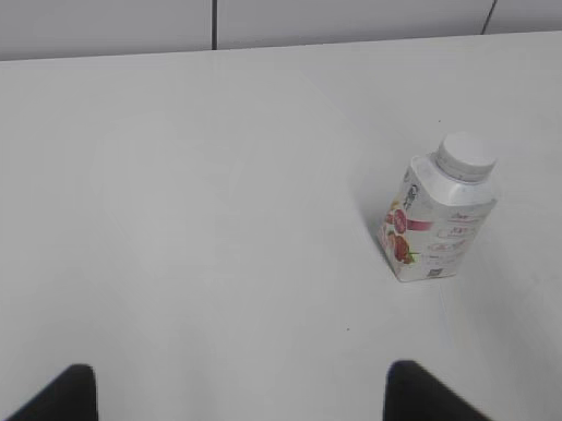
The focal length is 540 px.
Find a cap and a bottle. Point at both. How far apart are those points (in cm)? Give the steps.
Cap: pixel (466, 156), depth: about 26.4 cm
Bottle: pixel (437, 221), depth: about 27.5 cm
Gap in the image plane: about 3.3 cm
Depth gap = 27.5 - 26.4 = 1.1 cm
Distance = sqrt(gap in the image plane^2 + depth gap^2) = sqrt(3.3^2 + 1.1^2) = 3.5 cm
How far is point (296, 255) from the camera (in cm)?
32.7
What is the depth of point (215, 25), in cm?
55.8
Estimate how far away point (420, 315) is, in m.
0.301
